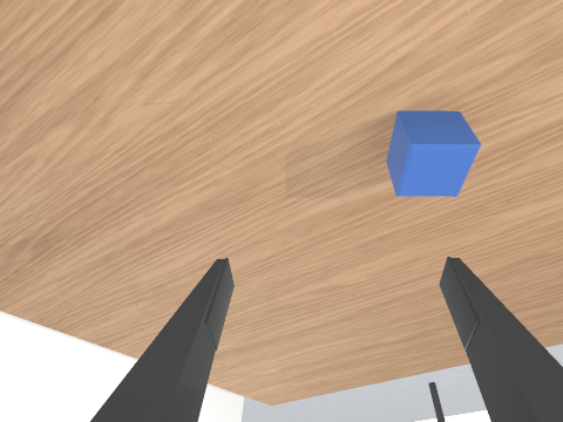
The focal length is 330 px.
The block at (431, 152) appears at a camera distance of 15.5 centimeters.
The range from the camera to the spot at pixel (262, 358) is 44.6 centimeters.
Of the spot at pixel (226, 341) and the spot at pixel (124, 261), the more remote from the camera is the spot at pixel (226, 341).
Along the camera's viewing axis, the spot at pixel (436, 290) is 31.1 centimeters out.
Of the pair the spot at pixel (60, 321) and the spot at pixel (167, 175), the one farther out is the spot at pixel (60, 321).
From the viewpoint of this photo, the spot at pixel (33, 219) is 26.1 centimeters away.
